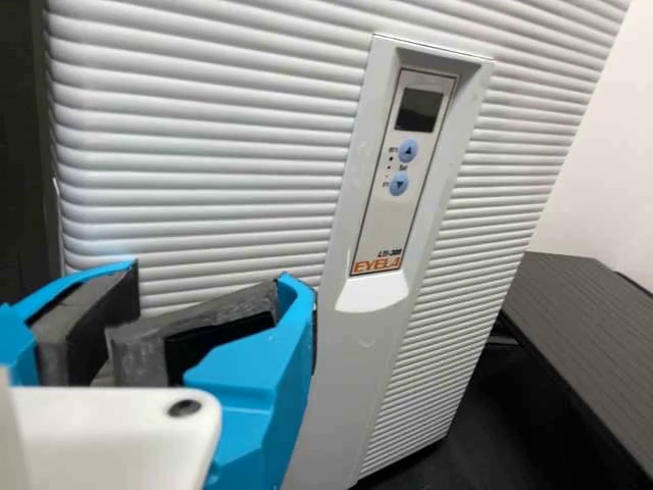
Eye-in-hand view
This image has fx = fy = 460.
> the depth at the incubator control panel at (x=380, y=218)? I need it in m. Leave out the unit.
0.252
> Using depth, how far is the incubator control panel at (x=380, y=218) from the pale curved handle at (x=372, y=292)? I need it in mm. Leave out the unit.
49
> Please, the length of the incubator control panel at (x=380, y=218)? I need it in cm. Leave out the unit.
11.3
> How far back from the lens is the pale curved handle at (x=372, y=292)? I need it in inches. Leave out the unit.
10.9
